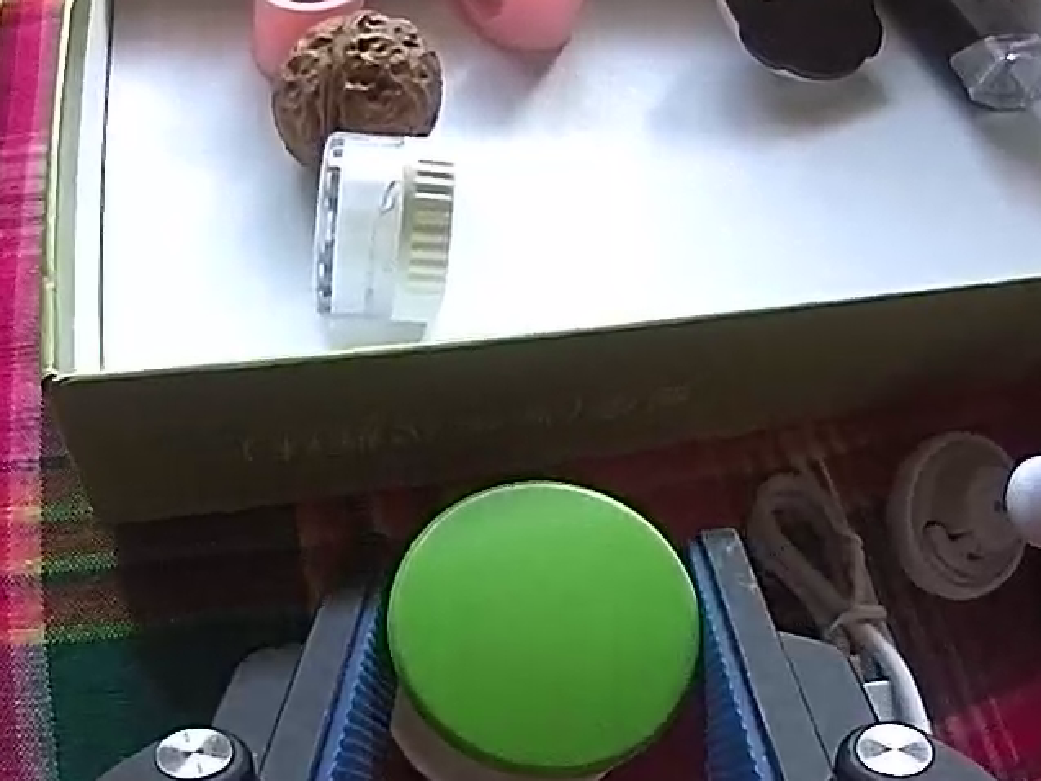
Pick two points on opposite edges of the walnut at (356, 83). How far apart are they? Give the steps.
Real span ≈ 2.8 cm
Edge pixels: (272, 109), (438, 59)
Apparent span = √((438 - 272)² + (109 - 59)²) = 173 px
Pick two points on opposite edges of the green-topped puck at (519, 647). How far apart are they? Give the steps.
Real span ≈ 3.2 cm
Edge pixels: (391, 661), (700, 629)
Apparent span = √((700 - 391)² + (661 - 629)²) = 311 px
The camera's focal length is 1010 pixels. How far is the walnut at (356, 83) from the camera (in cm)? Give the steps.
Depth = focal length × real span / apparent span = 1010 × 2.8 / 173 = 16.3 cm
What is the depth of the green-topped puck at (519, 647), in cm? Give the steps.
Depth = focal length × real span / apparent span = 1010 × 3.2 / 311 = 10.4 cm
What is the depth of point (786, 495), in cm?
14.5
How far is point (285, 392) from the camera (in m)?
0.109
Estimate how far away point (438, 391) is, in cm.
11.7
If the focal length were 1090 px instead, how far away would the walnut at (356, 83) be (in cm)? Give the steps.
Depth = focal length × real span / apparent span = 1090 × 2.8 / 173 = 17.6 cm
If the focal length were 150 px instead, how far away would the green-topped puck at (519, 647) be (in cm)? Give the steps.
Depth = focal length × real span / apparent span = 150 × 3.2 / 311 = 1.5 cm
